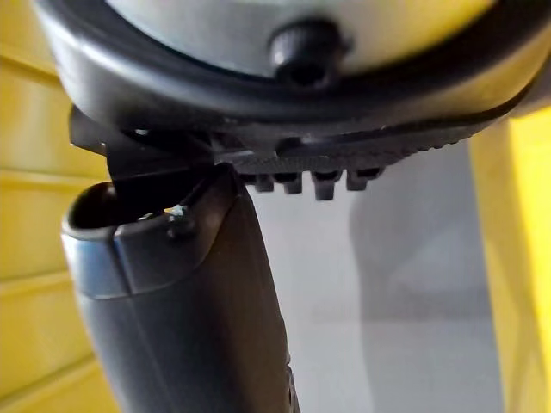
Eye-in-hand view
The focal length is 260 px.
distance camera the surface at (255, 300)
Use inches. About 2.6 in.
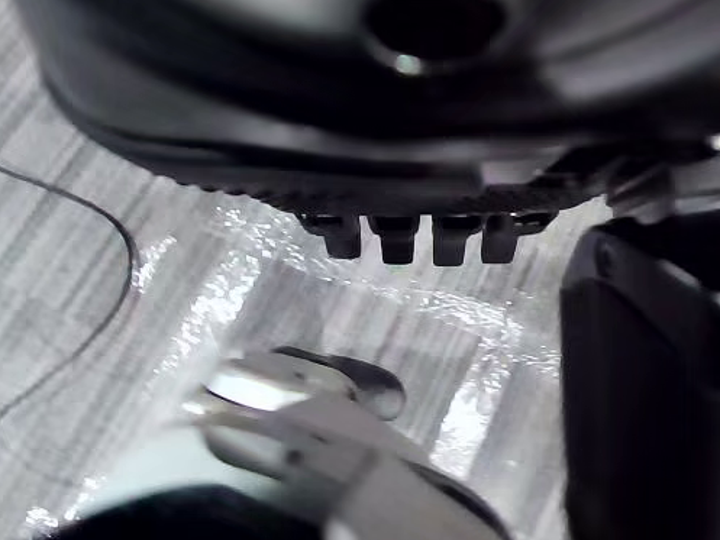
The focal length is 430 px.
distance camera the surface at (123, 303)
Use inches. About 24.7 in.
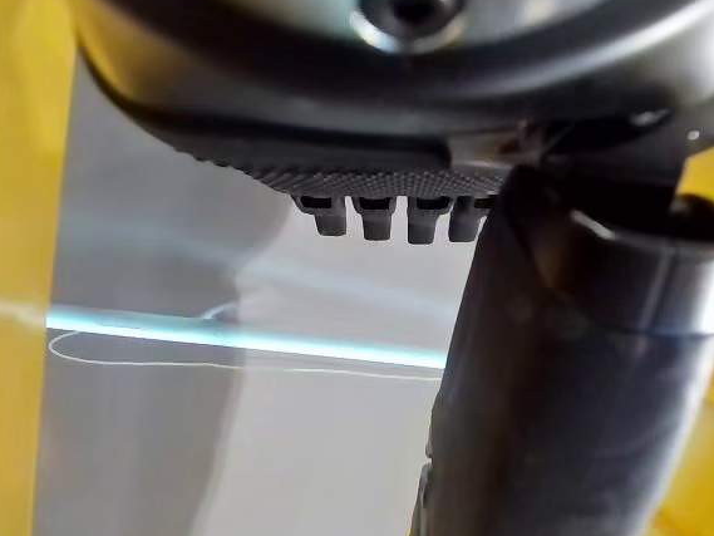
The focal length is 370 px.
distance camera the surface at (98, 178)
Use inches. About 6.5 in.
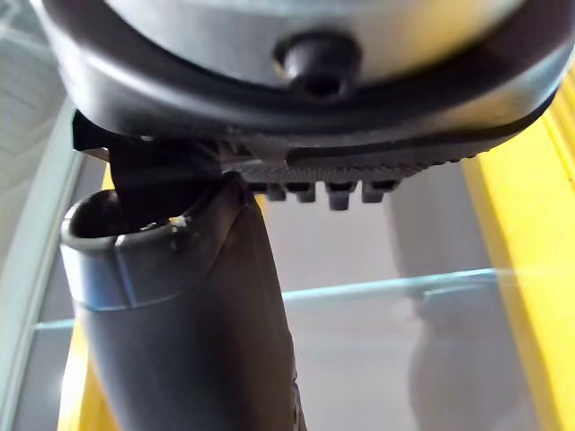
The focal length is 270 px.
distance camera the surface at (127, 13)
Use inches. About 1.7 in.
